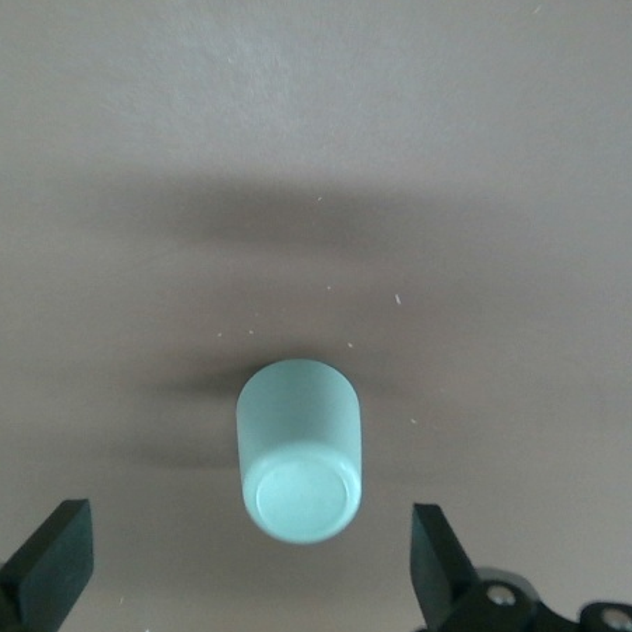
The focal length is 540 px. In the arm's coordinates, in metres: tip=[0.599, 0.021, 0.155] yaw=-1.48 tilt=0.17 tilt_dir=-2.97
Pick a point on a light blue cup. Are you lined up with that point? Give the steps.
Light blue cup: pixel (297, 407)
Going straight down, the gripper lands at: (268, 343)
Gap right in the image ≈ 0.016 m
Gap up in the image ≈ -0.019 m
Image right, in the arm's axes = (cos(yaw), sin(yaw)) = (cos(-1.48), sin(-1.48)) = (0.091, -0.996)
Image up, in the arm's axes = (-sin(yaw), cos(yaw)) = (0.996, 0.091)
Move = gap right × image right + gap up × image up = 0.016 × (0.091, -0.996) + (-0.019) × (0.996, 0.091) = (-0.017, -0.018) m
Goal = tip + move = (0.599, 0.021) + (-0.017, -0.018) = (0.582, 0.003) m
Length of the move = √((-0.017)² + (-0.018)²) = 0.025 m
Lined up (within 0.02 m)? 0.025 ≥ 0.02, so no
